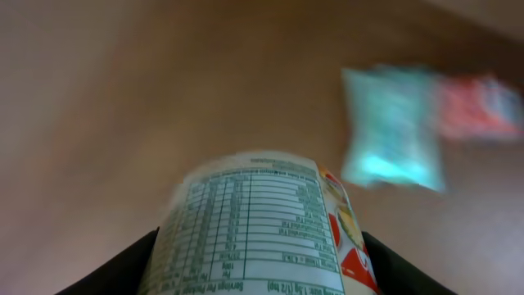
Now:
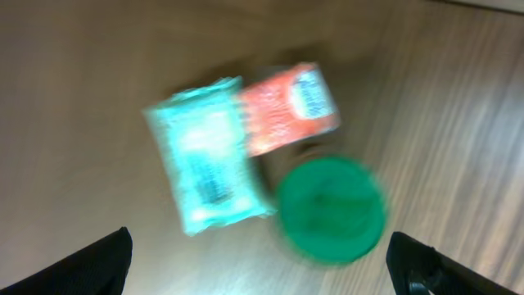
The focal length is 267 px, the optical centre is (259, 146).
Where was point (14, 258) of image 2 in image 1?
[127, 163]
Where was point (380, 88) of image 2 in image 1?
out of view
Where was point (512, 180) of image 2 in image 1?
out of view
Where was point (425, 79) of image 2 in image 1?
out of view
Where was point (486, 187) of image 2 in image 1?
out of view
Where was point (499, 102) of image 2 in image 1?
out of view
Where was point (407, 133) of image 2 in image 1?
out of view
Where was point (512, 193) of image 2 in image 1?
out of view
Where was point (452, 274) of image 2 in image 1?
on the gripper
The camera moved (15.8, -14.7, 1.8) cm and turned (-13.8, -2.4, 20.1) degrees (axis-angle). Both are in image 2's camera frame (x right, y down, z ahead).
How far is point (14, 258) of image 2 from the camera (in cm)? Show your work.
Match in image 1: (127, 163)
Lens distortion: small
Corrected for the turn = (127, 163) rotated by (13.8, 2.4, -20.1) degrees = (144, 142)
Shift in x = 144 - 14 = 130 px
Pixels from centre = 144 - 259 = -115 px
Depth = (focal length * move right - pixels from centre * move ahead) / shift = (267 * 15.8 - (-115) * 1.8) / 130 = (4218.6 - (-207)) / 130 = 4425.6 / 130 = 34.0 cm
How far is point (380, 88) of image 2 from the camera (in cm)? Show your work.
Match in image 1: out of view, so can't triangulate
Depth: about 22.2 cm
